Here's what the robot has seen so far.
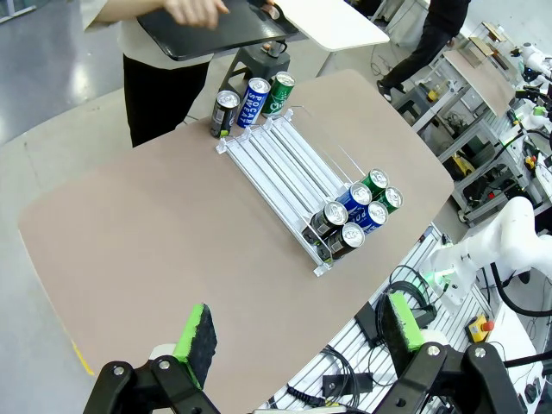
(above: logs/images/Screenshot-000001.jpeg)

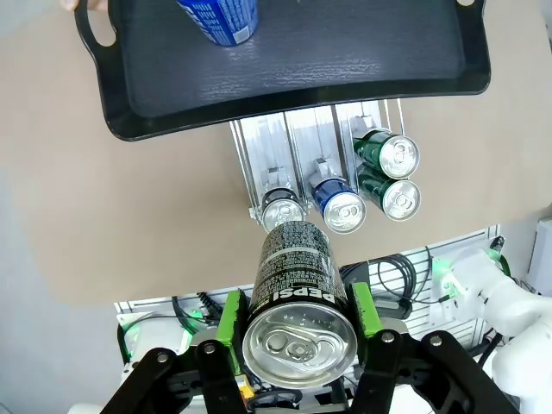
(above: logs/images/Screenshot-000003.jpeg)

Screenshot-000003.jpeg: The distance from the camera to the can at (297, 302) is 116 millimetres.
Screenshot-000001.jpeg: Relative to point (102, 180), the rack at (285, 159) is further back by 181 millimetres.
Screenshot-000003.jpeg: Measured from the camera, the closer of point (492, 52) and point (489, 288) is point (492, 52).
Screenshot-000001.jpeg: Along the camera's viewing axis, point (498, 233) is 757 millimetres out.
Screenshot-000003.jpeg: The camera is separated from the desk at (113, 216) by 498 millimetres.
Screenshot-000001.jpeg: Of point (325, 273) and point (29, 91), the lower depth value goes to point (325, 273).
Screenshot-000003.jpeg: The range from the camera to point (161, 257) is 525 millimetres.
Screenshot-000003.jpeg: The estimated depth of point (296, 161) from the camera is 474 millimetres.
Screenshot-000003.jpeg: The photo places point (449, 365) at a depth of 79 millimetres.
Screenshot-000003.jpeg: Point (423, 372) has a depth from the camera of 88 millimetres.
